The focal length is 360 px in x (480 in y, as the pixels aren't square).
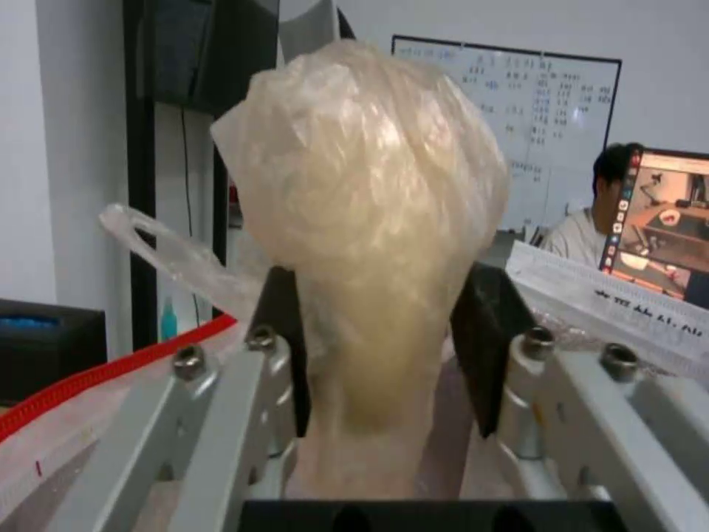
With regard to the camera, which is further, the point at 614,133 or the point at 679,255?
the point at 614,133

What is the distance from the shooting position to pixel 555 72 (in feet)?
8.609

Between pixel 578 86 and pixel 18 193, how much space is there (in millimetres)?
3136

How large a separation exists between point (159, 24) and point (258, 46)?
59.2cm

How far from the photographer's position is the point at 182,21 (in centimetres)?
83.7

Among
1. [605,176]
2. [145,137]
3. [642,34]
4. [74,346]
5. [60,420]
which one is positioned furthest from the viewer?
[642,34]

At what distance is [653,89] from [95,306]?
3.454 meters

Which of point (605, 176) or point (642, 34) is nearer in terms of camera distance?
point (605, 176)

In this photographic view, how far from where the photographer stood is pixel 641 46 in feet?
8.404

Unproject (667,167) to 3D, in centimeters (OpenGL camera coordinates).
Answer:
(82.3, 20.7, -95.3)

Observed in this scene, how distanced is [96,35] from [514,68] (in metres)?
2.651

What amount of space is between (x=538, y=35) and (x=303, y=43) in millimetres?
1940

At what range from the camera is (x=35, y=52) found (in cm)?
61.1

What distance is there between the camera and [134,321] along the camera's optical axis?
0.858m

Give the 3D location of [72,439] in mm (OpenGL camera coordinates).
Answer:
(-131, -58, -164)

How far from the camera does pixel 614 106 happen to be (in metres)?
2.653

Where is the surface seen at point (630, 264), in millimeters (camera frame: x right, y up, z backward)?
(798, 13, -1049)

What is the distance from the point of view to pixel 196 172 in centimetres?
120.8

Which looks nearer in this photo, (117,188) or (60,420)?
(60,420)

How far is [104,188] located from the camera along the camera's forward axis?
2.624ft

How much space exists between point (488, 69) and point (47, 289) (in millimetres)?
2741

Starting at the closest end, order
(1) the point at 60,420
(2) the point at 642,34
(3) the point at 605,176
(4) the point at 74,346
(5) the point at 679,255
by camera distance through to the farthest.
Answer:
(1) the point at 60,420 < (4) the point at 74,346 < (5) the point at 679,255 < (3) the point at 605,176 < (2) the point at 642,34

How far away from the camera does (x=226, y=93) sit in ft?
3.635
